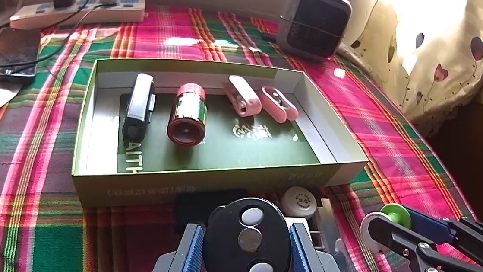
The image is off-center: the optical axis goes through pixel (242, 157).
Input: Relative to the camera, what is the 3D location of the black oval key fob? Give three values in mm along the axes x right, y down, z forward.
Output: (2, 42, 110)
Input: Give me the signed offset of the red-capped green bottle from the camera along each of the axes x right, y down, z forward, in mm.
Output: (-43, -34, 200)
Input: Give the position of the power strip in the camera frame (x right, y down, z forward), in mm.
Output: (-269, -247, 328)
